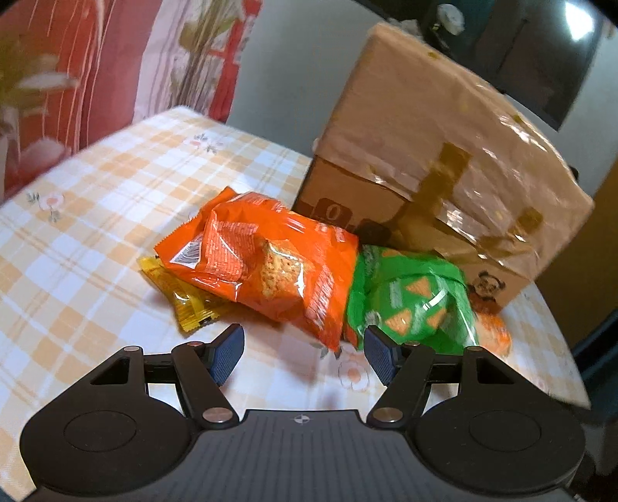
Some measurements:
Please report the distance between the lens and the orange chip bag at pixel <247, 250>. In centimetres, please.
19.1 centimetres

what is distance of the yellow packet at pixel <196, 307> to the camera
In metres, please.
0.186 metres

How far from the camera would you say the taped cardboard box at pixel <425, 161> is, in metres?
0.224 metres

